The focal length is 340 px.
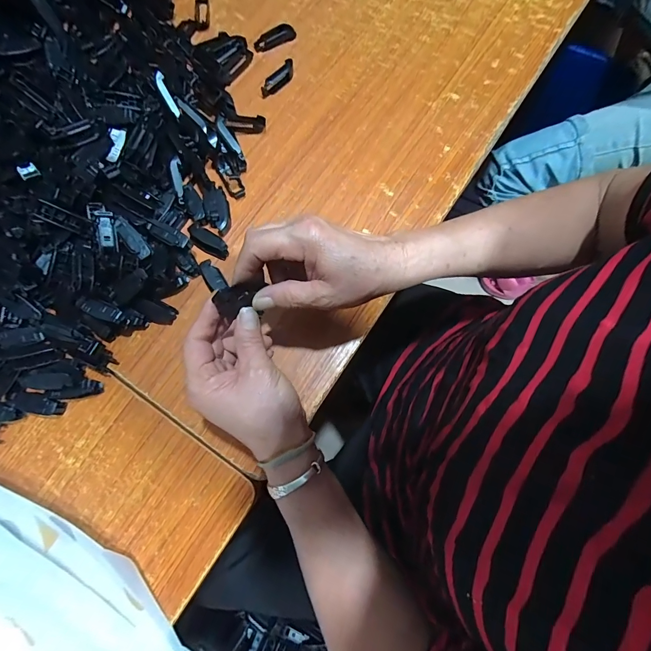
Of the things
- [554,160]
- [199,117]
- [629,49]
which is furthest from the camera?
[629,49]

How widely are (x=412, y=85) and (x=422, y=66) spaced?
1.34 inches

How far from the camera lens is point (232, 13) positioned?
46.6cm

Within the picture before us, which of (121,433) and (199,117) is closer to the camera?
(121,433)

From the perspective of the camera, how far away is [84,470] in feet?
1.093

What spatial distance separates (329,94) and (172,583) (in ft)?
1.815

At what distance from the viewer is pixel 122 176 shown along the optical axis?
36.5 centimetres

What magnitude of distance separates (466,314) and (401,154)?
0.216 meters

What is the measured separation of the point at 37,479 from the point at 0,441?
0.055 m

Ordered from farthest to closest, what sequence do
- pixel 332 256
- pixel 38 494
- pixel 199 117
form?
pixel 199 117 > pixel 38 494 > pixel 332 256

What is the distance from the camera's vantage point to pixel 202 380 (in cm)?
25.8

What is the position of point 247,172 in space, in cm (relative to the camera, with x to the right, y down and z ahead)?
(-9.2, -18.1, 40.7)

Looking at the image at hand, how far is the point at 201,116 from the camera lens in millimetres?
410

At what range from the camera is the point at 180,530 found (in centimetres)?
32.0

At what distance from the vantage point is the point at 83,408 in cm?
34.6

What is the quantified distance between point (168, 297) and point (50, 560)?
25.9 centimetres

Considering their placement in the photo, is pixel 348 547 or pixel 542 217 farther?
pixel 542 217

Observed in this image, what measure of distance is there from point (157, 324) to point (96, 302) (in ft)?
0.191

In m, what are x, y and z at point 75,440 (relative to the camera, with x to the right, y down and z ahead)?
(-0.247, 0.114, 0.340)

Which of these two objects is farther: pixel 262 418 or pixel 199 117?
pixel 199 117

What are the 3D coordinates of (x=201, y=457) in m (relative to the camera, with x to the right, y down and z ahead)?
(-0.120, 0.128, 0.333)

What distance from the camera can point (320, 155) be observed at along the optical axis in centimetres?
40.9

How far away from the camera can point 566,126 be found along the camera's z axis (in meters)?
0.597
